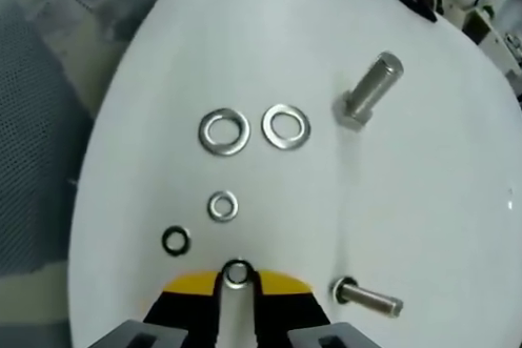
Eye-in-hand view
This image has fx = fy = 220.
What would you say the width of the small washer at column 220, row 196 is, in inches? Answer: Side to side, the width of the small washer at column 220, row 196 is about 0.8 in.
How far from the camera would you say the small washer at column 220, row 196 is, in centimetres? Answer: The range from the camera to the small washer at column 220, row 196 is 14.1 cm.
